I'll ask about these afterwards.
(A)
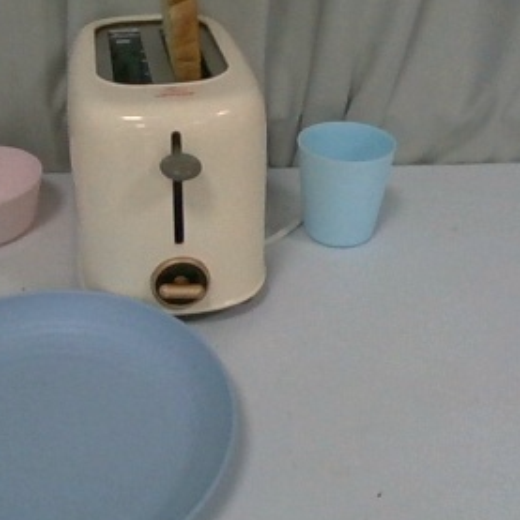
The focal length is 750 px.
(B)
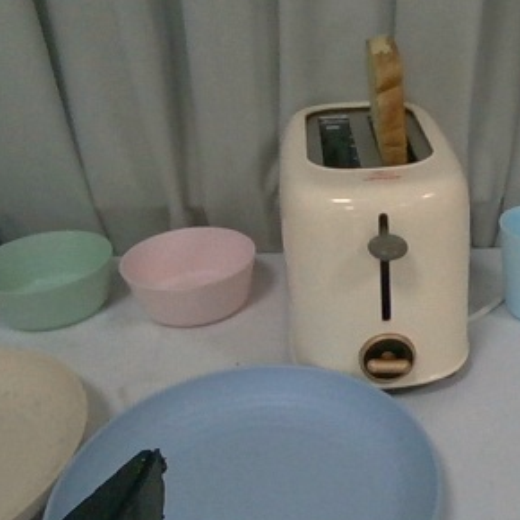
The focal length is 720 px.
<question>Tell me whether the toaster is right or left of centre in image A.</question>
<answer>left</answer>
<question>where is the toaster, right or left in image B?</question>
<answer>right</answer>
